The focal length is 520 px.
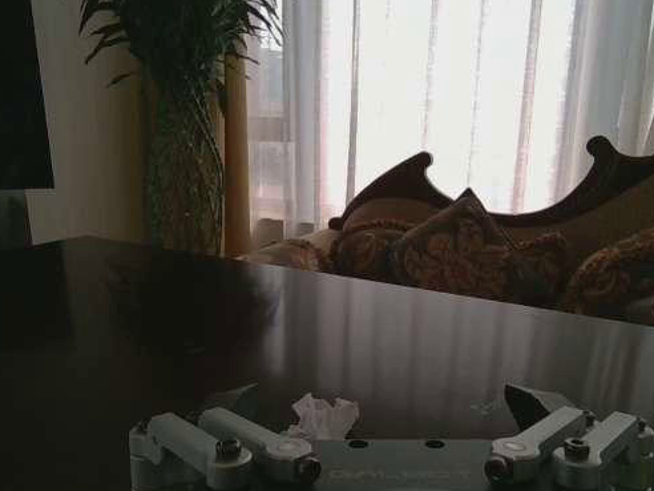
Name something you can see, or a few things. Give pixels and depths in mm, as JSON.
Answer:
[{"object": "wad", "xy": [325, 417], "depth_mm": 275}]

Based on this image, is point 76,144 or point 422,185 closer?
point 422,185

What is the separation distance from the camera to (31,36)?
2079mm

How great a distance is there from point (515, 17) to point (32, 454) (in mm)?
2307

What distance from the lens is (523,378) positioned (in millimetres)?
351

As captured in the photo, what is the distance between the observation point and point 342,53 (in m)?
2.48

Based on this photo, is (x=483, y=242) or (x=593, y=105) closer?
(x=483, y=242)

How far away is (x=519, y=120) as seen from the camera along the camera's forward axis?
217.7 cm

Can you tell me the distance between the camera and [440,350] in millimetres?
398

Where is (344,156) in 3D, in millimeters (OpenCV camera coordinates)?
(91, -435, 2572)

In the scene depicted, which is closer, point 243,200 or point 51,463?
point 51,463

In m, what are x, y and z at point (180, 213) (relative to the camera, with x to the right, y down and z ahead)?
(-0.620, -0.135, 2.256)

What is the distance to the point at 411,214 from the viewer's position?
1751 millimetres

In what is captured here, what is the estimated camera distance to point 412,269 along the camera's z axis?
4.748 feet

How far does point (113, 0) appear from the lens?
6.412ft

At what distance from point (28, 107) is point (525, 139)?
2.00 m

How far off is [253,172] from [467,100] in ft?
3.91

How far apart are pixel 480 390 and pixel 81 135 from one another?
268.0cm
